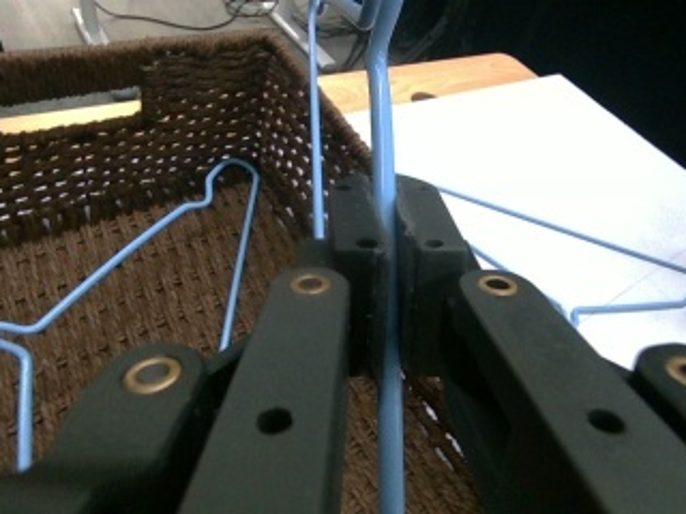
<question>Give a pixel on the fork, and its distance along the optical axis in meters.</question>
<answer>no fork in view</answer>
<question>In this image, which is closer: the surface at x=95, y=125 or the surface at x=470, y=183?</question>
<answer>surface at x=95, y=125</answer>
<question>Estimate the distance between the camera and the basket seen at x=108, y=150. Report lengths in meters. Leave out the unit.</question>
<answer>0.311</answer>
